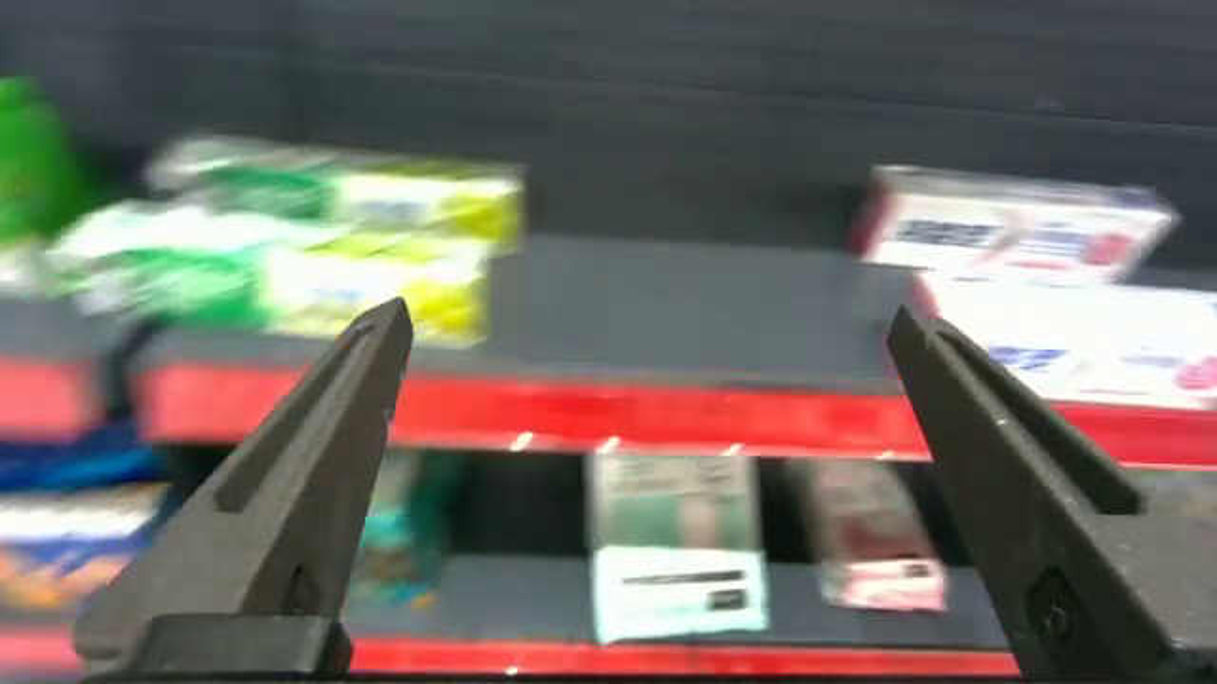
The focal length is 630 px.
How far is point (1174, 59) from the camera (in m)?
0.532
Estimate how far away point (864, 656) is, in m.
0.649
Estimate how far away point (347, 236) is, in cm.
33.9
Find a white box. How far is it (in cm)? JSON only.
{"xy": [1100, 342], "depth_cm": 33.2}
